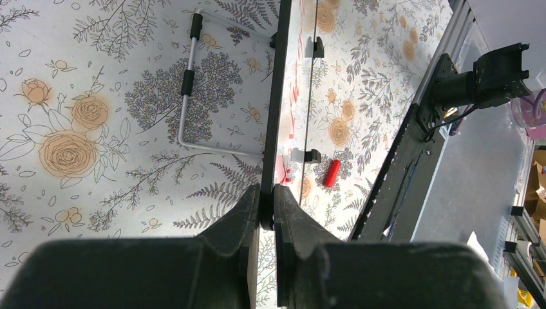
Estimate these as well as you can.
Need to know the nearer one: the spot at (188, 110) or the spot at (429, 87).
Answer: The spot at (188, 110).
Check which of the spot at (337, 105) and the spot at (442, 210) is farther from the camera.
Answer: The spot at (442, 210).
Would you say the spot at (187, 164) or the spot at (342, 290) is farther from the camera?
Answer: The spot at (187, 164).
